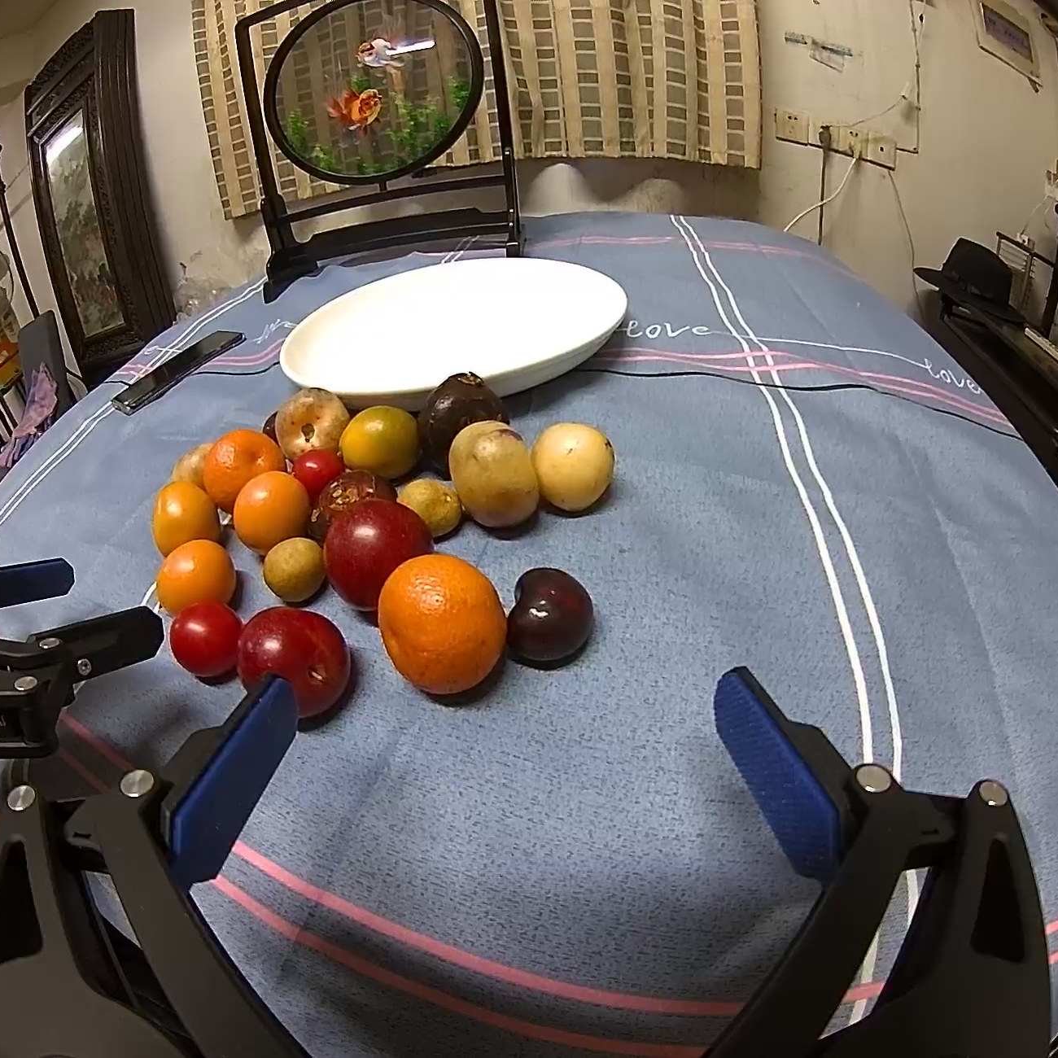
Q1. Suppose a caption reads 'the black phone appears on the right side of the tan fruit at column 490, row 465'. Is the caption correct?
A1. no

Q2. Turning the picture a quarter turn clockwise, is the tan fruit at column 490, row 465 then above or below the black phone?
A2. below

Q3. Suppose a lens blur is added that grows stronger with distance from the camera. Which of the black phone or the tan fruit at column 490, row 465 would be less blurred?
A3. the tan fruit

Q4. If the two objects were actually the same size, which would look smaller in the image, the black phone or the tan fruit at column 490, row 465?
A4. the black phone

